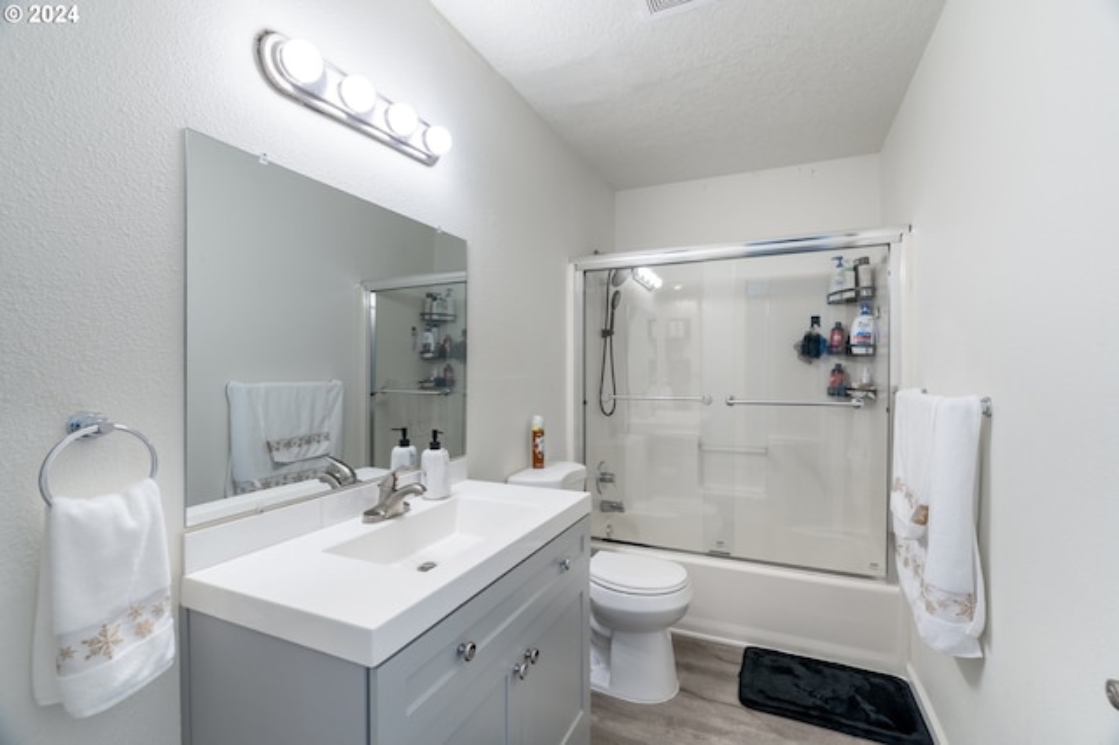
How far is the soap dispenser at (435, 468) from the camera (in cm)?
151.5
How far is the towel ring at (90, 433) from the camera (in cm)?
81.7
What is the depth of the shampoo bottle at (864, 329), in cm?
230.3
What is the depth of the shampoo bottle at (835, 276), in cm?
242.2
